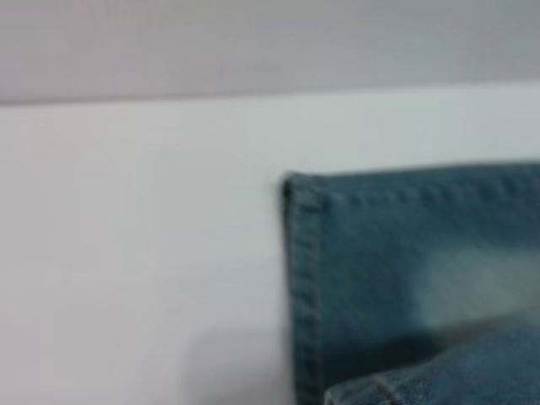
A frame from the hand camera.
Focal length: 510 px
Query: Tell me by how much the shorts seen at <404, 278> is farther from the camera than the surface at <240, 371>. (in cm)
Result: 5.2
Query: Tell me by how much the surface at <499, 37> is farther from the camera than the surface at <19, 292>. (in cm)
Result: 9.1
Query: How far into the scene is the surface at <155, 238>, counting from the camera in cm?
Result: 35.4
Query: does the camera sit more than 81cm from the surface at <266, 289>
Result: no
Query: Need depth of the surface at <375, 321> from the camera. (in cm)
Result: 32.8
